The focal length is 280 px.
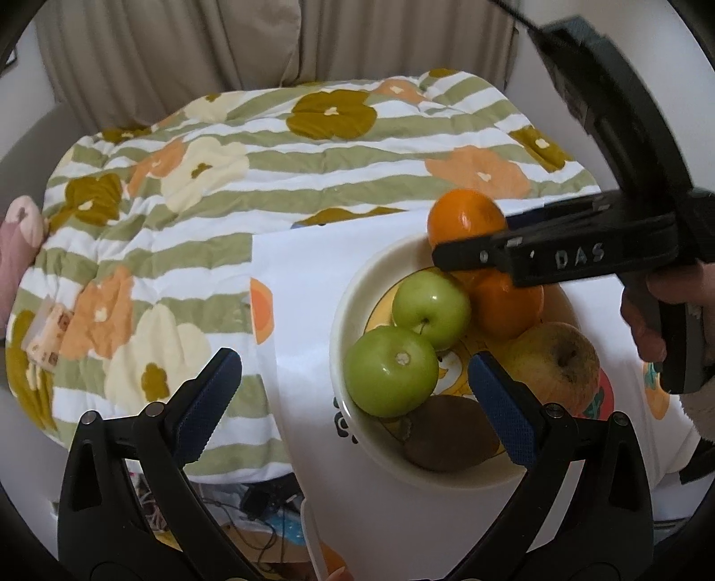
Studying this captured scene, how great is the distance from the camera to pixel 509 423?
72 millimetres

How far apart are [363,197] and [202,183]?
1.286 ft

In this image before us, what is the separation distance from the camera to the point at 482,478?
0.394ft

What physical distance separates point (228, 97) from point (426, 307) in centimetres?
103.7

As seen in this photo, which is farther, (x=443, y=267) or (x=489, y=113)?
(x=489, y=113)

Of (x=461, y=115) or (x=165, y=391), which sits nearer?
(x=165, y=391)

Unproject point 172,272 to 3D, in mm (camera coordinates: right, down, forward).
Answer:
(-365, -2, 463)

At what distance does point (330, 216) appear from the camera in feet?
1.751

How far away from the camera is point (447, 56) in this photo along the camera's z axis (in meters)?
0.933

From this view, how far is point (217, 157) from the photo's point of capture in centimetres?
61.3

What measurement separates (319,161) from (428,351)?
578 mm

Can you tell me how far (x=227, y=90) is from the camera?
0.842 meters

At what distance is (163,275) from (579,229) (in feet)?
2.004

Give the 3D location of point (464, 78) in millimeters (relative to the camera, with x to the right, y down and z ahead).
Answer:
(413, -740, 796)

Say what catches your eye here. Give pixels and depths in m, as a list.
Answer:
- brown fuzzy kiwi (452,431): 0.128 m
- green-striped flowered quilt (268,148): 0.623 m

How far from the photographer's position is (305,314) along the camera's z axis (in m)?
0.212

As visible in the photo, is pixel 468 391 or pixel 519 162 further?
pixel 519 162

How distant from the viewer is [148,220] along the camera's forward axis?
1.697ft
